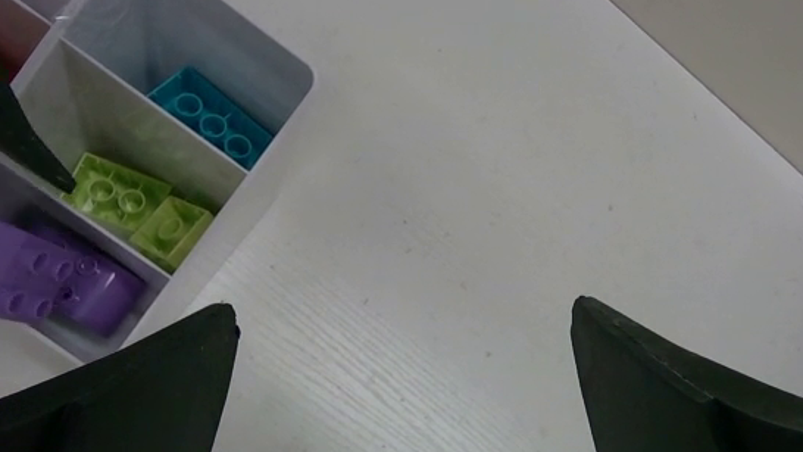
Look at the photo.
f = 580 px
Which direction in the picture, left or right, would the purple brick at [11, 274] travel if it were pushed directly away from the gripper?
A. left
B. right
A

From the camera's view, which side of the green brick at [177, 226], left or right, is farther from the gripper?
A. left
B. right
A

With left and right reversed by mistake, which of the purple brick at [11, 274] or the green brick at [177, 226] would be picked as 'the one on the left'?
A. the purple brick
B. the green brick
B

